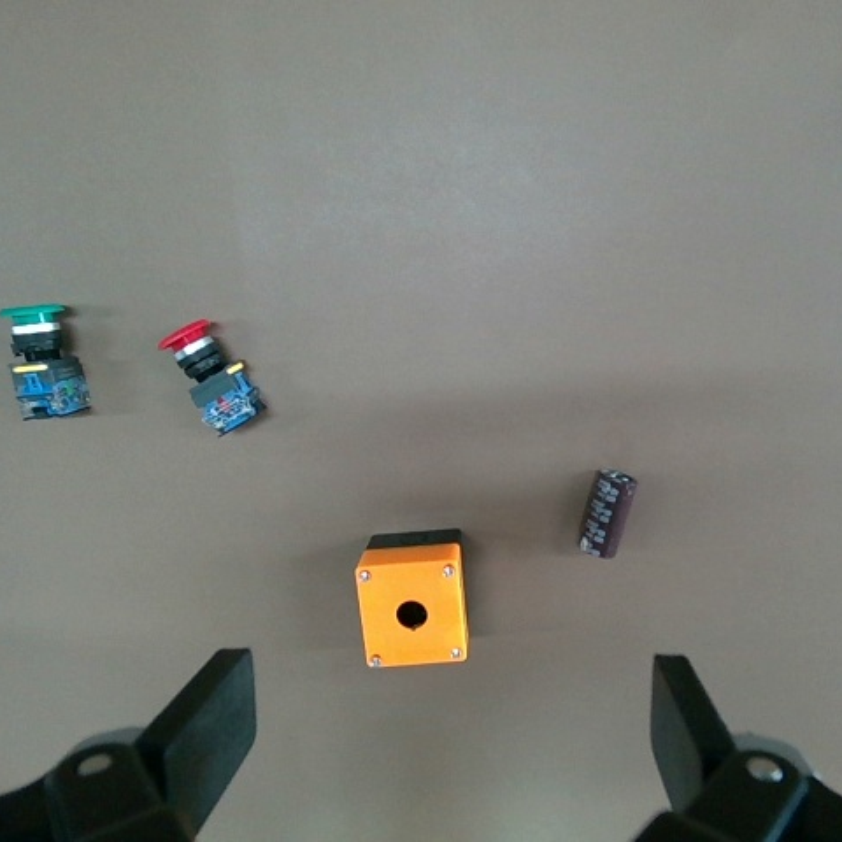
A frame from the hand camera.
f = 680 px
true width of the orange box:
74 mm
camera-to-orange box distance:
472 mm
